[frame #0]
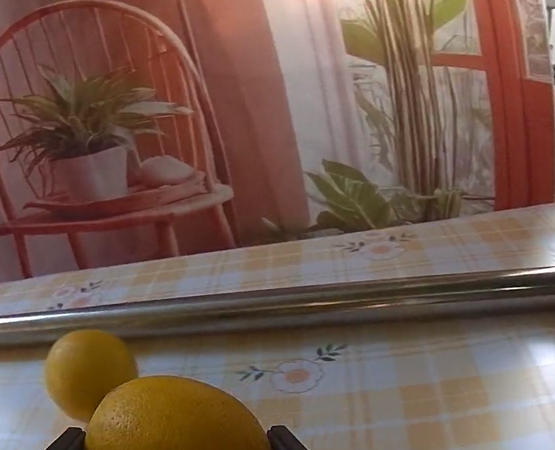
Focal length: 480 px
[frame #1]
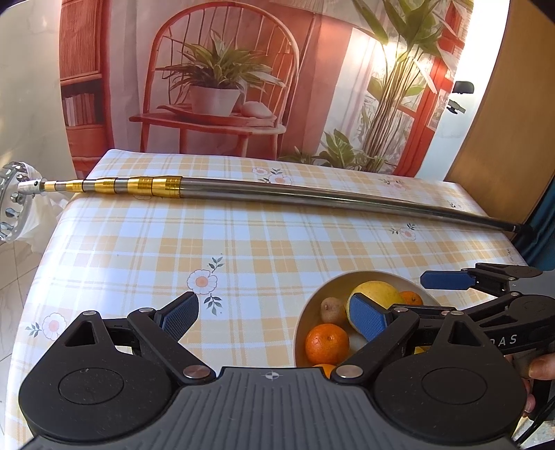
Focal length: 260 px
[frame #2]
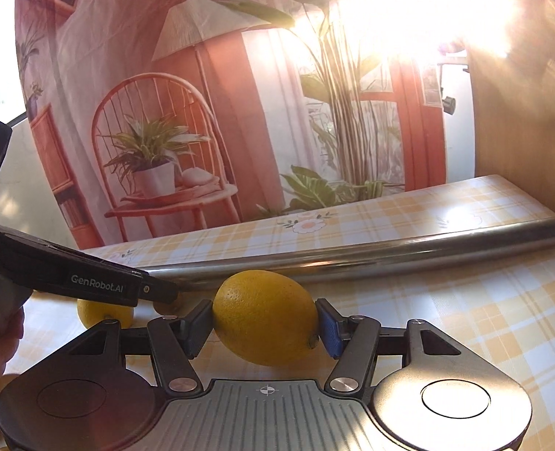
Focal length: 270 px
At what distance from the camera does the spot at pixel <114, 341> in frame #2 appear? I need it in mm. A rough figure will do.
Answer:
I'd estimate 69 mm.
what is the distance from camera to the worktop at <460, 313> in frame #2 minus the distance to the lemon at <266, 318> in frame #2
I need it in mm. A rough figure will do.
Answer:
I'd say 35 mm.
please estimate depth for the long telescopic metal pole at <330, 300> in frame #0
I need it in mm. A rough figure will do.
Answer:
Depth: 311 mm.
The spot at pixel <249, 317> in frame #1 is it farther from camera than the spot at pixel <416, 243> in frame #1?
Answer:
no
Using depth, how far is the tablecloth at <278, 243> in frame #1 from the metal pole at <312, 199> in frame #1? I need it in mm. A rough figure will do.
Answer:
Close to 94 mm.
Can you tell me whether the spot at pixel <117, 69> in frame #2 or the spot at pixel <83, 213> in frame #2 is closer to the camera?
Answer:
The spot at pixel <117, 69> in frame #2, it seems.
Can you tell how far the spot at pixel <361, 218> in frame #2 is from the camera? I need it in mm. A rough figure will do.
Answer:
Close to 312 mm.
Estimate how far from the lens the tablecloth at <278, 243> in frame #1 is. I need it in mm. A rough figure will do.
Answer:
Approximately 318 mm.
